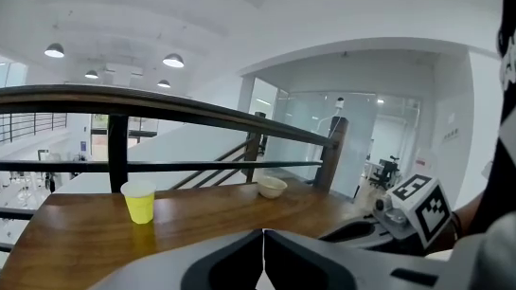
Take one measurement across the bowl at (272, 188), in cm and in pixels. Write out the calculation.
True size ≈ 10.6 cm
Edges: (258, 187), (286, 187)
Size in the image = 286 − 258 = 28 px
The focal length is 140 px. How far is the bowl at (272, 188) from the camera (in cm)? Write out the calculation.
Distance from the camera = focal length × true size / size in the image = 140 × 10.6 / 28 = 53.0 cm
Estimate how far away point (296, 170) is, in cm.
356.7
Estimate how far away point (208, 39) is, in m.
3.120
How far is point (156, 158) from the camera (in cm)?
161.6
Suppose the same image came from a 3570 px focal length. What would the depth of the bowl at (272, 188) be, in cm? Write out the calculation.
Distance from the camera = focal length × true size / size in the image = 3570 × 10.6 / 28 = 1351.5 cm
